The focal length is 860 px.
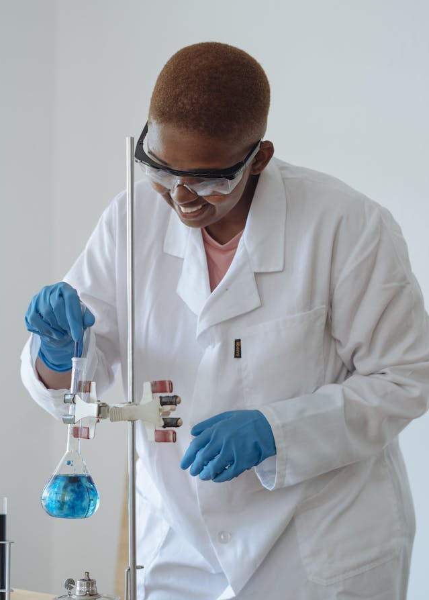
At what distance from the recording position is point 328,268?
1578mm

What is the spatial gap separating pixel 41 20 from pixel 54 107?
1.17ft

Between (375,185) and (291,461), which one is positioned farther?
(375,185)

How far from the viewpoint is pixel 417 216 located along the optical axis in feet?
8.51

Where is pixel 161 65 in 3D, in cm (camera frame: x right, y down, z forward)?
(-21, -91, 334)

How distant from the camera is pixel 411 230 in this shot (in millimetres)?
2606

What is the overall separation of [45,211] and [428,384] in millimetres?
2262

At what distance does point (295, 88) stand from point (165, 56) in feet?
2.16

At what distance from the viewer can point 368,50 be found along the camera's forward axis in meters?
2.71

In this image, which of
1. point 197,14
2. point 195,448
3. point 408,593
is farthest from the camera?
point 197,14

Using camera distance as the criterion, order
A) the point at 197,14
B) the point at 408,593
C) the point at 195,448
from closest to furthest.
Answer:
1. the point at 195,448
2. the point at 408,593
3. the point at 197,14

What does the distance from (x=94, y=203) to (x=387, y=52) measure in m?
1.36

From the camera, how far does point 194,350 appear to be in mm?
1618

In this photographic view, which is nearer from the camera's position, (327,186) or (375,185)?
(327,186)

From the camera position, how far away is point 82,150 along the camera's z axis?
11.5 ft

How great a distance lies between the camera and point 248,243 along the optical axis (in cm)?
163

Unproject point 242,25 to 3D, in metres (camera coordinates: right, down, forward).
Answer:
(0.10, -0.99, 3.09)

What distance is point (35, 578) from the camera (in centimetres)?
333

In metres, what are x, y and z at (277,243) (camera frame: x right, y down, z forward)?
(0.12, -0.11, 1.62)

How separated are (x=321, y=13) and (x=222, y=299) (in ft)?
5.29

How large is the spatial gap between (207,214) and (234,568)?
617 millimetres

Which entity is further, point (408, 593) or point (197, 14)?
point (197, 14)

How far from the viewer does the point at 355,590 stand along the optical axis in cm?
148
